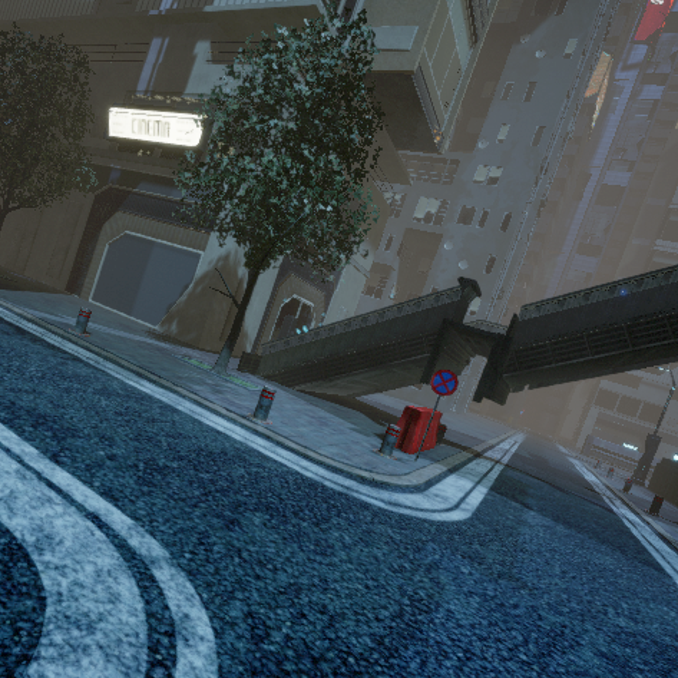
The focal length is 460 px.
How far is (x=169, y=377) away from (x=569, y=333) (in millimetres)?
8800

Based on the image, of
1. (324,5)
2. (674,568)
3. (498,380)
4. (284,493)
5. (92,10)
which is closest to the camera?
(284,493)

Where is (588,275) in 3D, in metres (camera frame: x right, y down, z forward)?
(34.25, -8.46, 68.25)

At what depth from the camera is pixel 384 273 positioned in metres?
37.0

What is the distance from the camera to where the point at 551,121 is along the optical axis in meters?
32.8

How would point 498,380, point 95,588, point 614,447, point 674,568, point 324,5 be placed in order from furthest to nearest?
point 614,447, point 324,5, point 498,380, point 674,568, point 95,588

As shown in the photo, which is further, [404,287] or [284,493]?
[404,287]

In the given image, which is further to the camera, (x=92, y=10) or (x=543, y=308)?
(x=92, y=10)

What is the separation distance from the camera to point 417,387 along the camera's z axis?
109 feet

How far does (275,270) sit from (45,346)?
469 inches

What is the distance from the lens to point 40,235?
20.1 metres

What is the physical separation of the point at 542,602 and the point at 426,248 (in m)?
36.6

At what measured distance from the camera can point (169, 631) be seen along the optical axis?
207cm

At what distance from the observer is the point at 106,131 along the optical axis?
1822cm

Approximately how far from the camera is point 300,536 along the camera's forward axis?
3693 mm

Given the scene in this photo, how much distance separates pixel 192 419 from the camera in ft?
20.0

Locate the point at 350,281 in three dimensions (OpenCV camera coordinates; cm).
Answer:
(50, -300, 2506)

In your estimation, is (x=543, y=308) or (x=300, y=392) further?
(x=300, y=392)

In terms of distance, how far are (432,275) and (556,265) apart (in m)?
39.2

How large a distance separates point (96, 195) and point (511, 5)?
3269 centimetres

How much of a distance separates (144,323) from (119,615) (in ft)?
53.1

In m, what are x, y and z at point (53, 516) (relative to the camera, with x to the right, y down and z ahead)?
(-1.76, 1.10, 2.62)

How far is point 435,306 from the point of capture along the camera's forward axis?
12.3 meters
